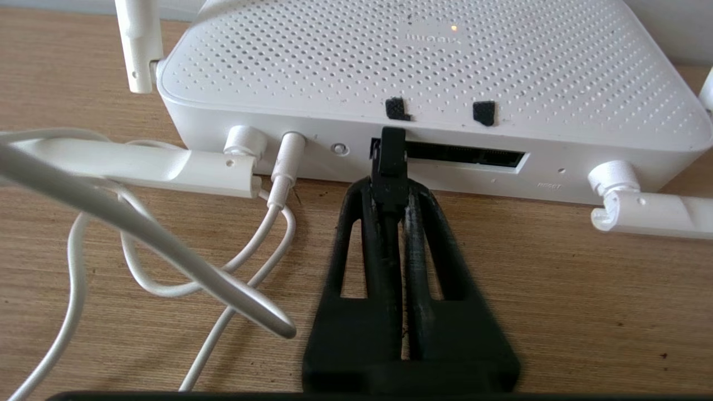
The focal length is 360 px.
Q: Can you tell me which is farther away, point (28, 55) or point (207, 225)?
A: point (28, 55)
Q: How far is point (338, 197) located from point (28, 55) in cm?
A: approximately 17.1 centimeters
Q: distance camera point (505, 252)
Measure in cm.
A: approximately 12.6 centimeters
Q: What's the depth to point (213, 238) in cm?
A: approximately 12.5 centimeters
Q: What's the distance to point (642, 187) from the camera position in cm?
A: approximately 12.9 centimeters
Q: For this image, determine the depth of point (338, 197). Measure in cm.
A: approximately 13.9 centimeters
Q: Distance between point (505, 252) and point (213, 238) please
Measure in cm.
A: approximately 10.1 centimeters
